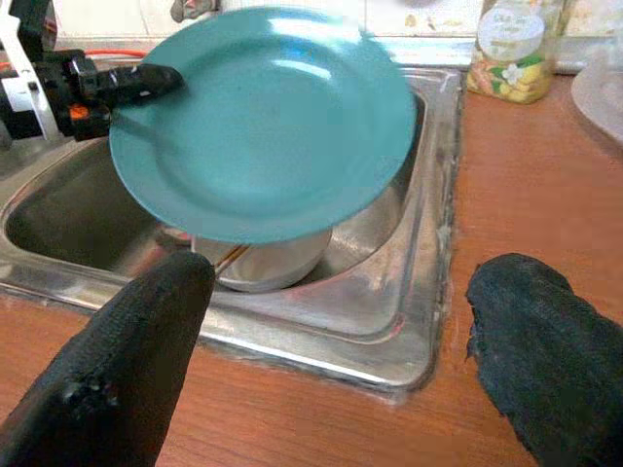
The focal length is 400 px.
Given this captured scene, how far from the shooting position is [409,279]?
0.697ft

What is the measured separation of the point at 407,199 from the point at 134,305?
22.8 centimetres

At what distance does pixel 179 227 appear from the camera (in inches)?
9.40

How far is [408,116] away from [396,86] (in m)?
0.032

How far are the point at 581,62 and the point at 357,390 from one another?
1.530 ft

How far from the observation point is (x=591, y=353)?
6.3 centimetres

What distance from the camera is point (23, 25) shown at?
256mm

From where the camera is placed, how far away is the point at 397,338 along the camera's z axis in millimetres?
183

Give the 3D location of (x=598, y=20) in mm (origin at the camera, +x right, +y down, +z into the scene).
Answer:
(328, -234, 440)

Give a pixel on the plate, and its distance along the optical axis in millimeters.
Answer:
(257,122), 310 millimeters

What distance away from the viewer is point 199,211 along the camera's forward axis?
0.257 metres

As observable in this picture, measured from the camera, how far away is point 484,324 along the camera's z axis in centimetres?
9.0

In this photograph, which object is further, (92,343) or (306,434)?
(306,434)

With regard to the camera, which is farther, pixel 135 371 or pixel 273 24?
pixel 273 24

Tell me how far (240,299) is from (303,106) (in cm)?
17.0

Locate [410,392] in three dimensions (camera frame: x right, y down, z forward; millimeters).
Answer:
(44, 71, 168)

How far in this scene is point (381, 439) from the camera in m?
0.156

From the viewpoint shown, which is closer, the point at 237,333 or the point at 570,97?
the point at 237,333
